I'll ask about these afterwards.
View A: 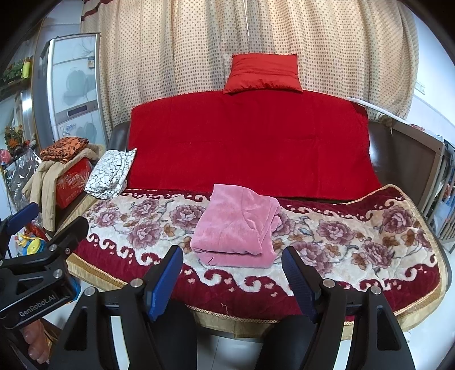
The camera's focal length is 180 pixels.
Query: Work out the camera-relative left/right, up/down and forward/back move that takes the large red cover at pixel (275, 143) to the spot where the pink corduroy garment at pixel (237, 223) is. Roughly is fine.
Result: left 18 cm, down 31 cm, back 30 cm
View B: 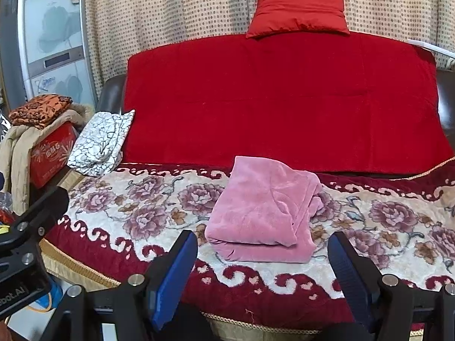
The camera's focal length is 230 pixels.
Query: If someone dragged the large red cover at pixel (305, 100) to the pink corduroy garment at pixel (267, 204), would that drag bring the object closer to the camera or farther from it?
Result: closer
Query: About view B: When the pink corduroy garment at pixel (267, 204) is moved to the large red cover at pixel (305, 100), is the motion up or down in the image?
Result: up
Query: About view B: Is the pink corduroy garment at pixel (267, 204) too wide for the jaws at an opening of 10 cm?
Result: yes
